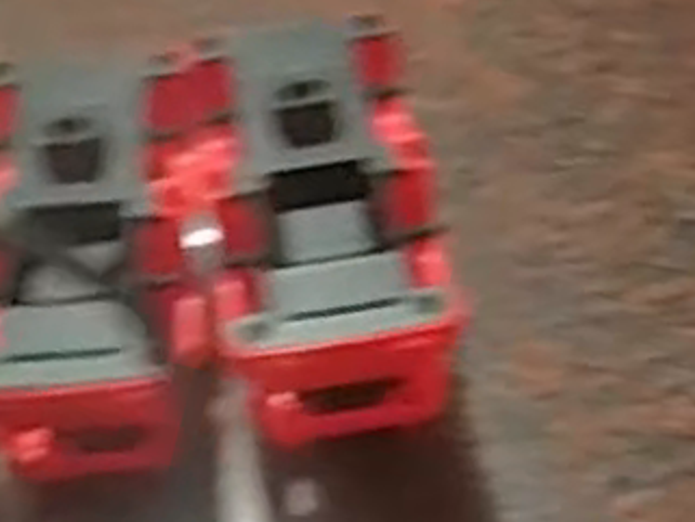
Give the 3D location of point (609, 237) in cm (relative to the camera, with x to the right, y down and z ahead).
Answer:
(10.7, -1.0, 62.0)

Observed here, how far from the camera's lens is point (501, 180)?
2.101 feet

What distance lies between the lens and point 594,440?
0.562 metres

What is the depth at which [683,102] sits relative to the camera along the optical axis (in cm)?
66.3

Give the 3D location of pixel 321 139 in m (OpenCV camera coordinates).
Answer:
(-0.009, -0.043, 0.540)

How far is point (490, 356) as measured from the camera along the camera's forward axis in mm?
593

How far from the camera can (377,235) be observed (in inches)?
20.53

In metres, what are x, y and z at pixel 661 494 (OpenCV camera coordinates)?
(0.112, 0.083, 0.542)

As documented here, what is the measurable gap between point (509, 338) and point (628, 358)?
47 mm

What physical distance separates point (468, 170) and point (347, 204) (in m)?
0.128

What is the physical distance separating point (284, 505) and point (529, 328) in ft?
0.398

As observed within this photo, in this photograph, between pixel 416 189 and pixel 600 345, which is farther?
pixel 600 345

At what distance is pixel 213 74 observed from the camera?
22.37 inches

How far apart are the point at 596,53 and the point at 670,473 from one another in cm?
22.1

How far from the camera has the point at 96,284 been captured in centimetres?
52.6

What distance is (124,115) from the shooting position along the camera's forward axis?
55.3 cm

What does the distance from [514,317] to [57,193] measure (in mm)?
189

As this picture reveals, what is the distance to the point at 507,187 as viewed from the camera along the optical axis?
2.092 feet

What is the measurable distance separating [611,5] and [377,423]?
10.39 inches
